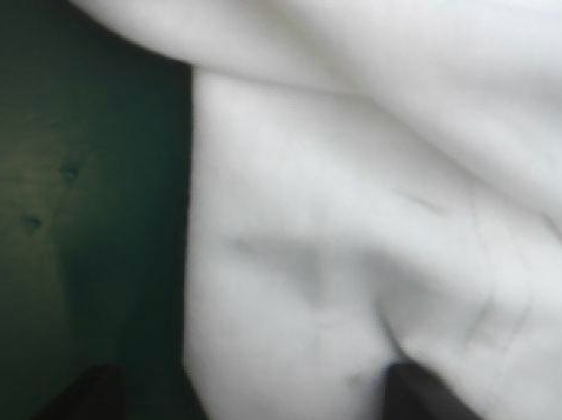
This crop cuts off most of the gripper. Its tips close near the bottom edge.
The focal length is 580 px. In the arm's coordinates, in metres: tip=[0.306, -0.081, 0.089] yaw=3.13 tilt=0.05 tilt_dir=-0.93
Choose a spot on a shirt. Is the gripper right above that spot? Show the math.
Shirt: at (352, 235)
Spot straight below the gripper: (261, 406)
Gap right in the image ≈ 0.019 m
Gap up in the image ≈ 0.036 m
Image right, in the arm's axes = (cos(yaw), sin(yaw)) = (cos(3.13), sin(3.13)) = (-1.000, 0.012)
Image up, in the arm's axes = (-sin(yaw), cos(yaw)) = (-0.012, -1.000)
Move = gap right × image right + gap up × image up = 0.019 × (-1.000, 0.012) + 0.036 × (-0.012, -1.000) = (-0.019, -0.036) m
Target = tip + move = (0.306, -0.081) + (-0.019, -0.036) = (0.287, -0.117) m
Length of the move = √((-0.019)² + (-0.036)²) = 0.041 m
Lined up (within 0.02 m)? 0.041 ≥ 0.02, so no
